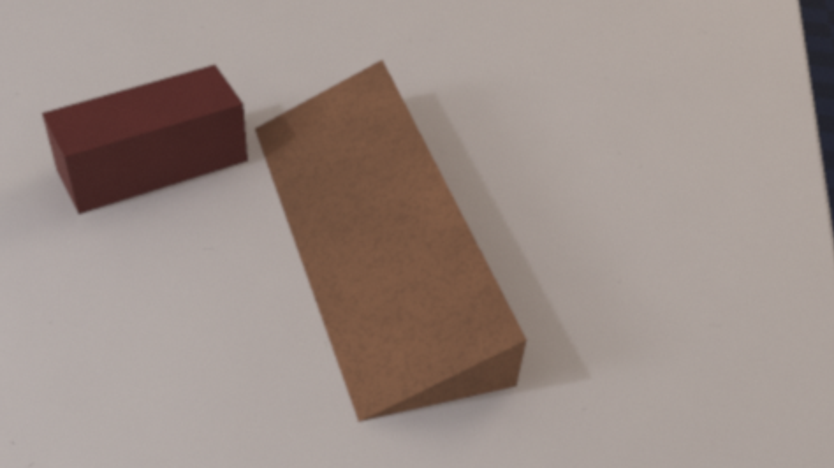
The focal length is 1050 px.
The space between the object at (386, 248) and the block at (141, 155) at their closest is 0.007 meters.
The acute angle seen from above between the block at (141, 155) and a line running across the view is 30°.
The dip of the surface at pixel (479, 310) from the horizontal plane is 24°.
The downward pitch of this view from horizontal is 44°.
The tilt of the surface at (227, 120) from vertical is 0°.
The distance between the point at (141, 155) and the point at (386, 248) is 0.096 meters.
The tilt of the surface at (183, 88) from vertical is 90°.
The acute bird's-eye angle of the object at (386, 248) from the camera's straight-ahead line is 22°.
